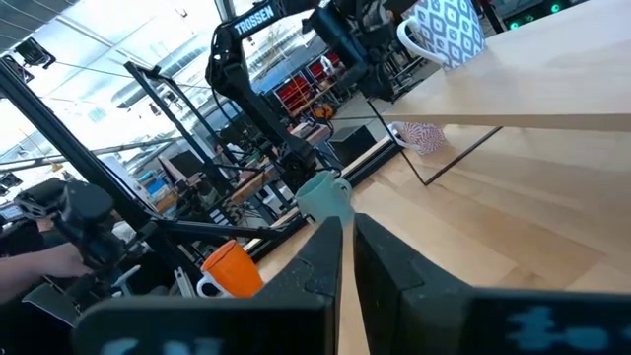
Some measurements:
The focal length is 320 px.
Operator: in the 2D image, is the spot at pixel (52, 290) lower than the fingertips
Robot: Yes
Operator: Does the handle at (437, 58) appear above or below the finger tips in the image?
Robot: Above
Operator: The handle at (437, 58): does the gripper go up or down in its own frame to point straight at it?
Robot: Up
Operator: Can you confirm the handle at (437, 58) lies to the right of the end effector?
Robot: Yes
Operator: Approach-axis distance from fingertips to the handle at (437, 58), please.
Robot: About 15.8 in
